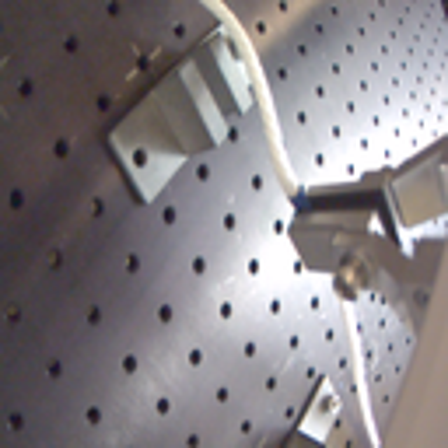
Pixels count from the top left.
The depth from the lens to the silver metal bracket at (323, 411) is 0.220 m.
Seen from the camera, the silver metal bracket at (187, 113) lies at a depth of 0.145 m.
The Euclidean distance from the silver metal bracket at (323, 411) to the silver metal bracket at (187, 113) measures 0.164 m.
